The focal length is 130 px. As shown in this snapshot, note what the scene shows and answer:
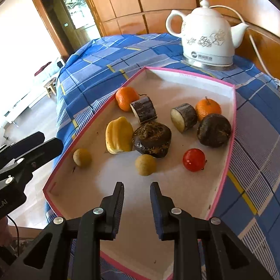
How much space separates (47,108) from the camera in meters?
1.52

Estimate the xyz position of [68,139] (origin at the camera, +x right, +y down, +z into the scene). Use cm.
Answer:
(-14.0, -0.3, 23.1)

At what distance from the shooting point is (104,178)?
0.532 feet

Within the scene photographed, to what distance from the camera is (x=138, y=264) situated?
0.310 ft

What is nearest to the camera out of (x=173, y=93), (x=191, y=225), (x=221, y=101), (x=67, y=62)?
(x=191, y=225)

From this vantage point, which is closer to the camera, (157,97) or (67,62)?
(157,97)

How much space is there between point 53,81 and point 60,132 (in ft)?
6.02

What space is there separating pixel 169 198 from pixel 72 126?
23.2 cm

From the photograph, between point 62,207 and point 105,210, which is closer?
point 105,210

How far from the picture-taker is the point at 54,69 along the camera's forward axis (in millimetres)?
1508

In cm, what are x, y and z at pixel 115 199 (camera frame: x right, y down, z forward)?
(-1.7, 4.2, 8.6)

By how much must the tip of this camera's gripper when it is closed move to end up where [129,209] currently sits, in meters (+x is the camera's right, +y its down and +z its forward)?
(-0.009, 0.032, 0.008)

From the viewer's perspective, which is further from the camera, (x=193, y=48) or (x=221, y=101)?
(x=193, y=48)

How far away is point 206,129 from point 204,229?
10.8 cm

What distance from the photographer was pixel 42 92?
5.486 ft

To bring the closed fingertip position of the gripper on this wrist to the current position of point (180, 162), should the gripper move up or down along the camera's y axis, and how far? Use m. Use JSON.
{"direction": "up", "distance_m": 0.019}

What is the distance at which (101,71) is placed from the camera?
1.122 ft

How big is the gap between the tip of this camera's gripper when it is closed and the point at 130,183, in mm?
28

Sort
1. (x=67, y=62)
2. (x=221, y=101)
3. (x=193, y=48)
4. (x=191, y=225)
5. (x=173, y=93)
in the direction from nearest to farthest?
1. (x=191, y=225)
2. (x=221, y=101)
3. (x=173, y=93)
4. (x=193, y=48)
5. (x=67, y=62)

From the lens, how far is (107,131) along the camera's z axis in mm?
167

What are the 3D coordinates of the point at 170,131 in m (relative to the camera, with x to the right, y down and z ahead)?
(0.037, -0.011, 0.160)

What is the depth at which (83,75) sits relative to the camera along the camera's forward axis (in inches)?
15.72

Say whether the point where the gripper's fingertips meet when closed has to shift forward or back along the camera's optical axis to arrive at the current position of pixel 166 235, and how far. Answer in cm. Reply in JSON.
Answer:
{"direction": "back", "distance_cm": 6.6}

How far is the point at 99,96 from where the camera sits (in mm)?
275

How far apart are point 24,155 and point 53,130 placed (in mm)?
1386

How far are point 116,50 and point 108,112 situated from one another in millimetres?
476

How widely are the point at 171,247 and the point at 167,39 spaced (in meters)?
0.69
